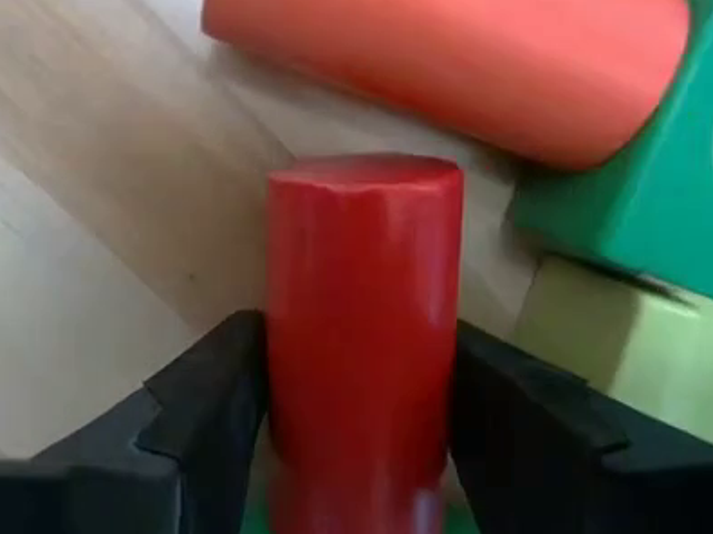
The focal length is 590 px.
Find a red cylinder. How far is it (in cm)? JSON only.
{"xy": [360, 325], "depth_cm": 8.1}
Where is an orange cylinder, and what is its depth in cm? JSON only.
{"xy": [446, 26], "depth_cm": 7.4}
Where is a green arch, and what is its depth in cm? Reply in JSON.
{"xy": [712, 107], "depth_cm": 7.9}
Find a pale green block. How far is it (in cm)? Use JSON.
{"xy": [690, 368], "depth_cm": 8.7}
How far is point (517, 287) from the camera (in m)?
0.113
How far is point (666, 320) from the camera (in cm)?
8.4
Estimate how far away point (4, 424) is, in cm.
11.0
